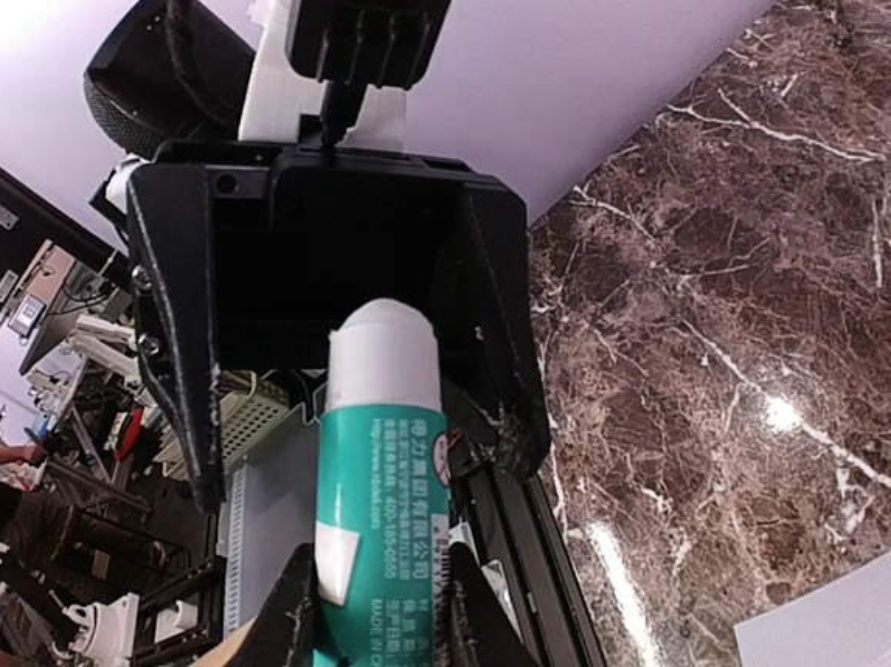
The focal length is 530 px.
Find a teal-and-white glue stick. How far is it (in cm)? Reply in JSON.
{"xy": [382, 531], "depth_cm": 7.7}
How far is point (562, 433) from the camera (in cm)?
44.2
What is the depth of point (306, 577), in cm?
7.7
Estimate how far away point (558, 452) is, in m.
0.43
